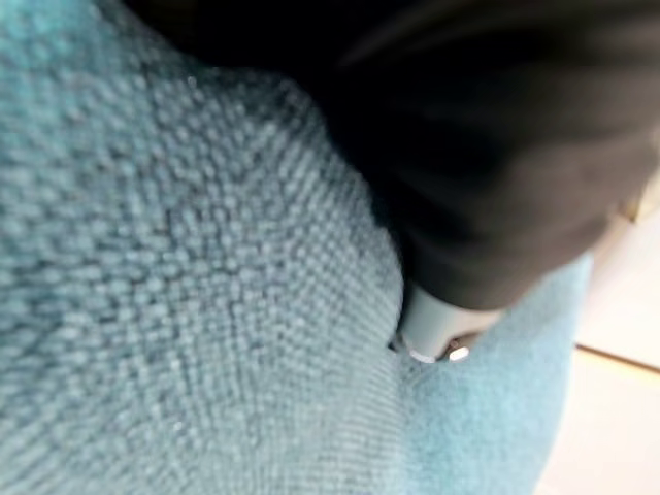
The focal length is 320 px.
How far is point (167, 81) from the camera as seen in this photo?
2.04 inches

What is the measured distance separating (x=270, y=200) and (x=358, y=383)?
0.054m

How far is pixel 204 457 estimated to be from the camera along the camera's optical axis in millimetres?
65

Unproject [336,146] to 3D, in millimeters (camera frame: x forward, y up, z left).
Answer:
(68, 25, 0)

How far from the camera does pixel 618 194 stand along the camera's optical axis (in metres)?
0.060

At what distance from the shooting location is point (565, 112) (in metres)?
0.044

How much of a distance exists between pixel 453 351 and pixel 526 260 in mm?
35

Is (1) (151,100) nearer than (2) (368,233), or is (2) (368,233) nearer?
(1) (151,100)

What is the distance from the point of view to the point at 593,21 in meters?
0.034

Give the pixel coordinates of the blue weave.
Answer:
[205, 309]

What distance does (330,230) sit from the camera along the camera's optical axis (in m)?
0.069

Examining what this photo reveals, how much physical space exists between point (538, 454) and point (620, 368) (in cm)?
74.0

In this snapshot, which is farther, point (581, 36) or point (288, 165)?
point (288, 165)

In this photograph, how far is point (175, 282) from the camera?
57 mm

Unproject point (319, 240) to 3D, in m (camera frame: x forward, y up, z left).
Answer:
(0.068, 0.006, 0.004)

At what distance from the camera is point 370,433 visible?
0.099 metres

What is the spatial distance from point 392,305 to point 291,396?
3.3cm

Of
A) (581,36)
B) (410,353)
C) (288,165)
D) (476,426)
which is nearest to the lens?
(581,36)
